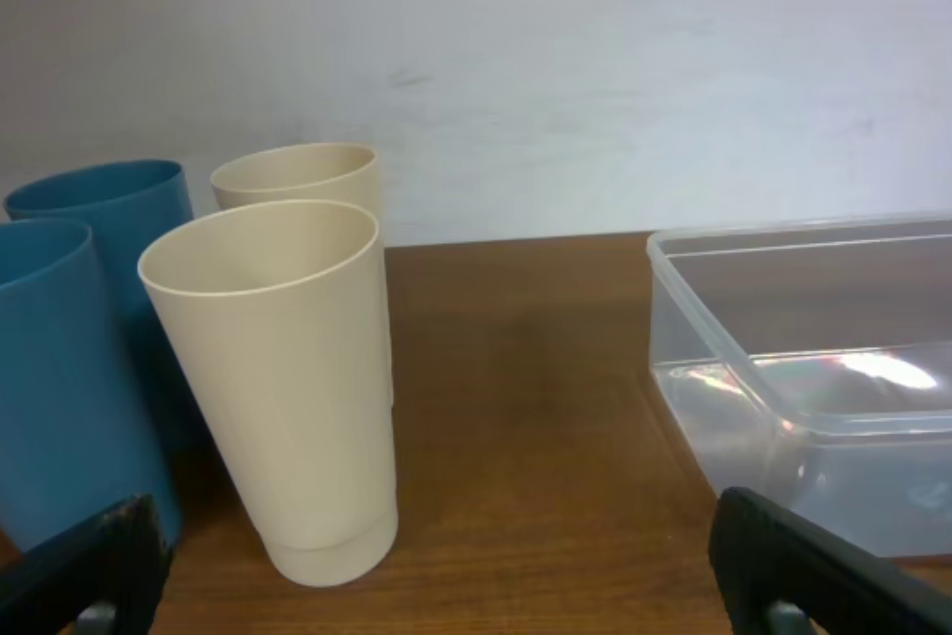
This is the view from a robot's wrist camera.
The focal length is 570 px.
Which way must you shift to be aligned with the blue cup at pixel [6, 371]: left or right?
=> Left.
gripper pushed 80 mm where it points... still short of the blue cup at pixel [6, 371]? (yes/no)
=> Yes.
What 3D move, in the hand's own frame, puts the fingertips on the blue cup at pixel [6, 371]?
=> Left: 162 mm / down: 38 mm / forward: 109 mm.
